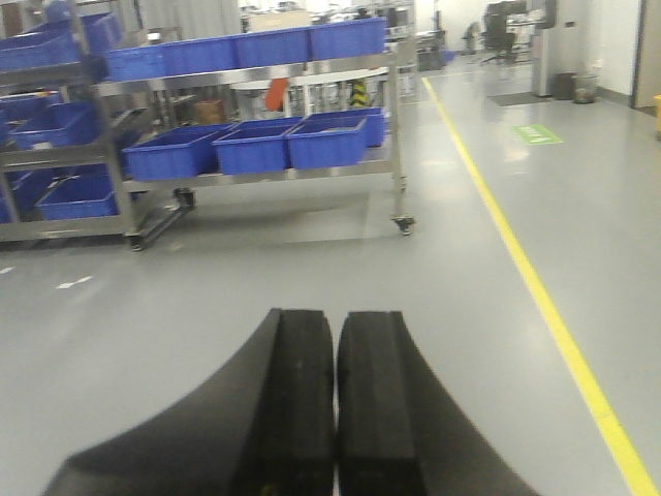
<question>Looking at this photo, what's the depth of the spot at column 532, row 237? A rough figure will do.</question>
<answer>243 centimeters.</answer>
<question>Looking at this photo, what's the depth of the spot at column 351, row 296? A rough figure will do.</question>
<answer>209 centimeters.</answer>
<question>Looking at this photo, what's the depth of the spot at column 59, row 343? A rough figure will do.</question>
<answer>202 centimeters.</answer>
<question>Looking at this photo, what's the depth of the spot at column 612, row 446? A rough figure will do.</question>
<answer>125 centimeters.</answer>
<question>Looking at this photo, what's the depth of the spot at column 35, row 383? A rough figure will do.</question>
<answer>179 centimeters.</answer>
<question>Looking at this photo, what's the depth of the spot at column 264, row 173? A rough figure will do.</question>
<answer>246 centimeters.</answer>
